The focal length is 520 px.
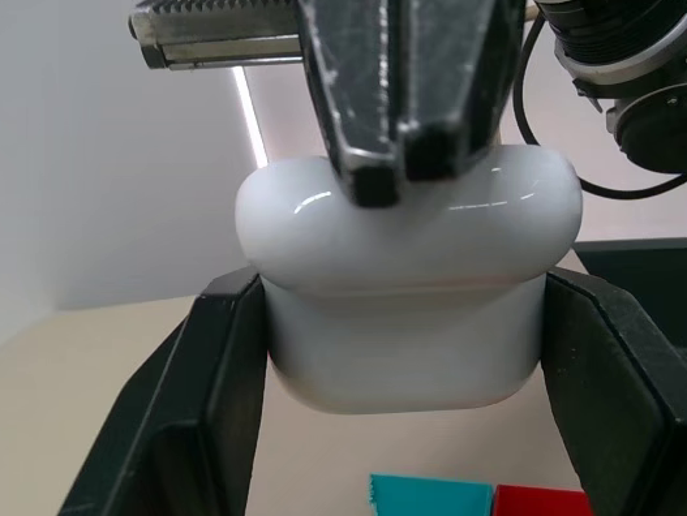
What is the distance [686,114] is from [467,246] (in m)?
0.233

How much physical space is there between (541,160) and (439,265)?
21 millimetres

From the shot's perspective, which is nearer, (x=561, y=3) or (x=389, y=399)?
(x=389, y=399)

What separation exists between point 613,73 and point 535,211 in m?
0.216

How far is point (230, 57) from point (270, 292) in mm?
51

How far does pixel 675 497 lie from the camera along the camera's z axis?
0.200ft

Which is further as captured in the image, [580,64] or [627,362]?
[580,64]

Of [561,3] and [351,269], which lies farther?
[561,3]

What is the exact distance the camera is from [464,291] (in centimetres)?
8.1

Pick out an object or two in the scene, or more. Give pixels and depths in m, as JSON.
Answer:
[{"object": "white case", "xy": [409, 287], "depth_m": 0.075}]

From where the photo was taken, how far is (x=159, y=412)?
0.204 feet

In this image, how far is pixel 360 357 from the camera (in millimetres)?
88

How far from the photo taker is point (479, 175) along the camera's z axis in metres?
0.069

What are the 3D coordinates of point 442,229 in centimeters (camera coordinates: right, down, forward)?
(1.3, -0.4, 6.9)

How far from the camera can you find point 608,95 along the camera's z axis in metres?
0.255

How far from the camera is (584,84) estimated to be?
259mm

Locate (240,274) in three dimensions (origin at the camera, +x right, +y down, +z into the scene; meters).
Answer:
(-0.018, 0.003, 0.092)

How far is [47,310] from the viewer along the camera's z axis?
2.514 feet
